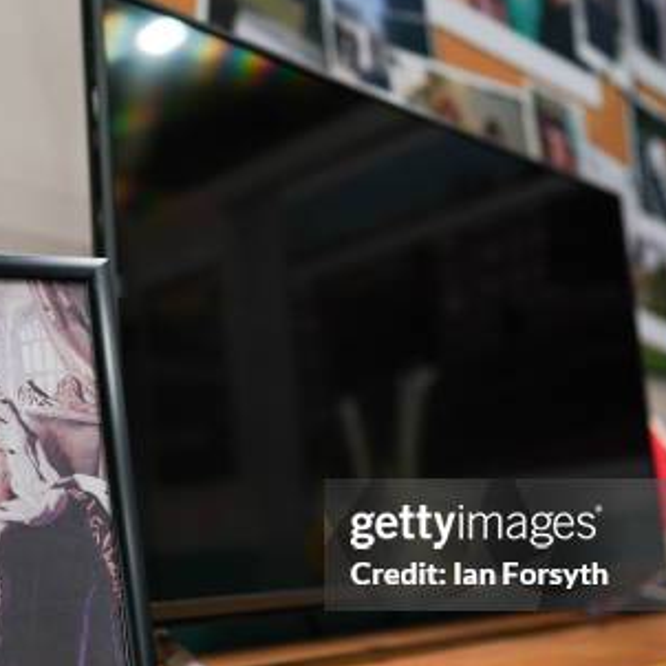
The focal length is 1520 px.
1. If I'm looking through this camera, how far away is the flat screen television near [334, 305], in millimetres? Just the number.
1471
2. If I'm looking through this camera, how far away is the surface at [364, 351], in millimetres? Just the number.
1491
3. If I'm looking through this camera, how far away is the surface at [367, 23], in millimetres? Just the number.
1867
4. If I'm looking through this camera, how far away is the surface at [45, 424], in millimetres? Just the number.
1071
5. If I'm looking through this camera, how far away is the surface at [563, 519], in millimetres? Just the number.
1658
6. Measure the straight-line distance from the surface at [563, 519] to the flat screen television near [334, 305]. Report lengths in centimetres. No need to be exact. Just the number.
39
